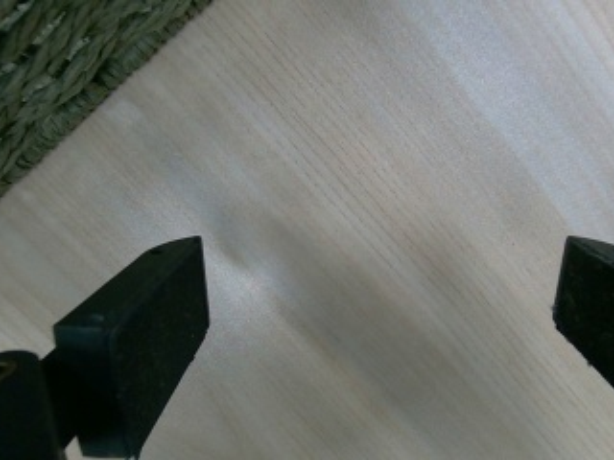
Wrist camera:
Depth of the spot at x=321, y=98 from the viewer in inches?
Answer: about 4.9 inches
The spot at x=578, y=43 is how far from the spot at x=85, y=198 in inches?
Answer: about 6.2 inches
How far is the spot at x=409, y=336 from the spot at x=52, y=83 in inches?
Answer: about 4.9 inches
How far apart are the spot at x=501, y=114 and the spot at x=321, y=98 in real space, point to point in inches?
Answer: about 2.2 inches
Estimate depth: the spot at x=409, y=336. [inches]
Answer: about 5.4 inches
Tell me the distance between the camera and the spot at x=501, y=114. [inches]
Answer: about 4.9 inches
camera to the spot at x=503, y=25 distance pls
[inches]
Answer: about 4.7 inches
How far from the camera would you say the spot at x=52, y=83 is in inches?
Answer: about 4.1 inches
